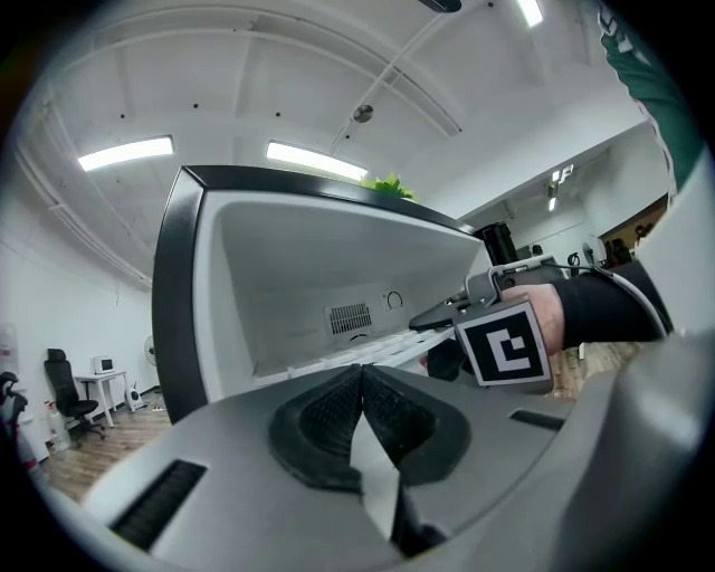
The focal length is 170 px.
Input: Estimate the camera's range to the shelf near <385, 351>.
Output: 15.9 cm
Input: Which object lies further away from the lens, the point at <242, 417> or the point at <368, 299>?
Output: the point at <368, 299>
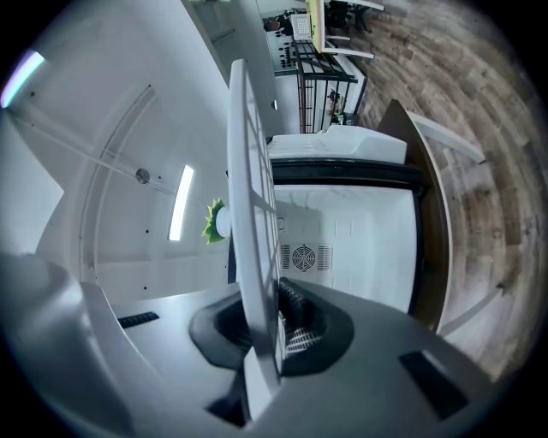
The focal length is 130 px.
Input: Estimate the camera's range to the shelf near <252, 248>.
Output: 5.5 cm
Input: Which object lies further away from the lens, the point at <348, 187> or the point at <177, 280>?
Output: the point at <177, 280>
